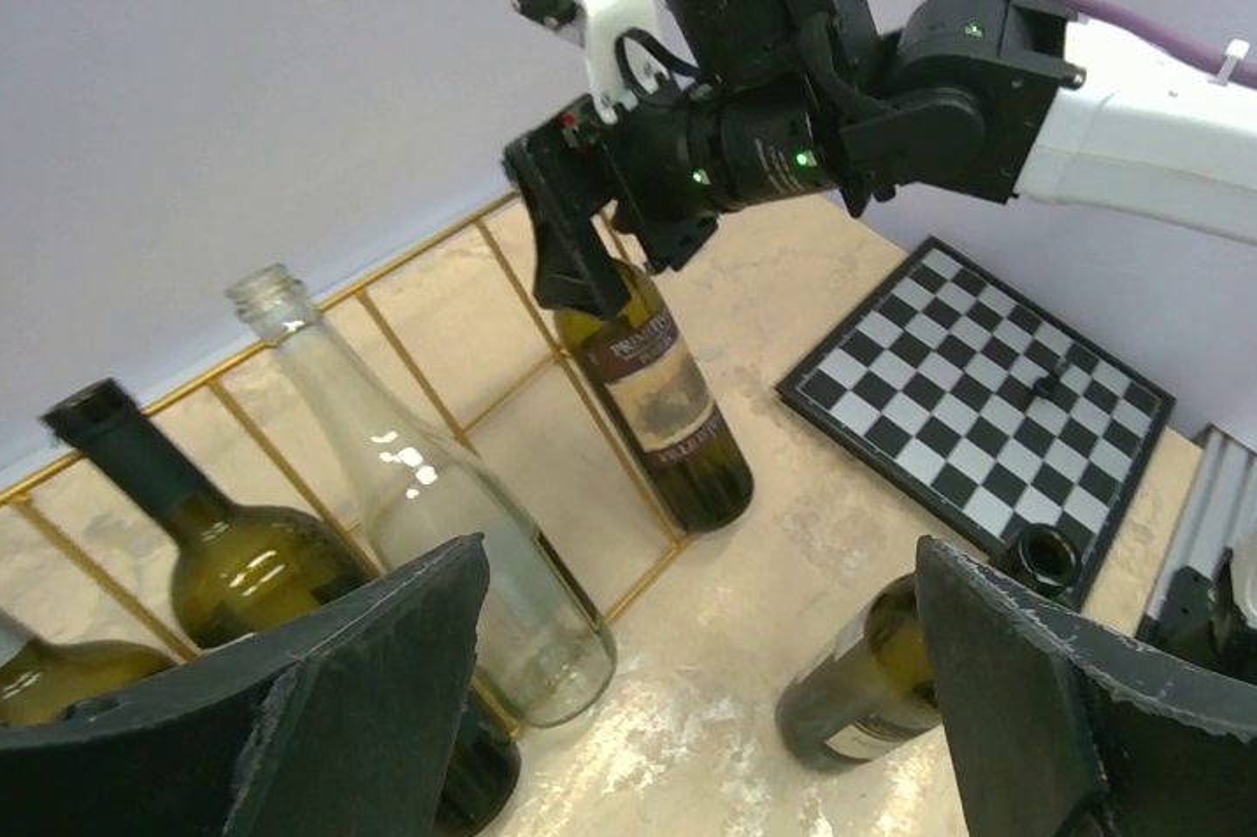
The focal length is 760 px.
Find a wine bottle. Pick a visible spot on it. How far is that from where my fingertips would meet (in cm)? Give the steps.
Where the fingertips would meet: pixel (699, 551), depth ~ 14.8 cm
Wine bottle: pixel (632, 355), depth ~ 48.4 cm
Ahead = object depth - fingertip depth = 48.4 - 14.8 = 33.6 cm
Right of the fingertips ~ -6.1 cm
Down from the fingertips ~ -7.1 cm
Straight-line distance = sqrt(ahead**2 + right**2 + down**2) = sqrt(33.6**2 + (-6.1)**2 + (-7.1)**2) = 34.9 cm
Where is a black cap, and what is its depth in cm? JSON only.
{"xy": [95, 411], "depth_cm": 30.3}
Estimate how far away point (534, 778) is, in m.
0.477
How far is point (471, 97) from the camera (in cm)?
68.4
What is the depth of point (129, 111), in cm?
46.7
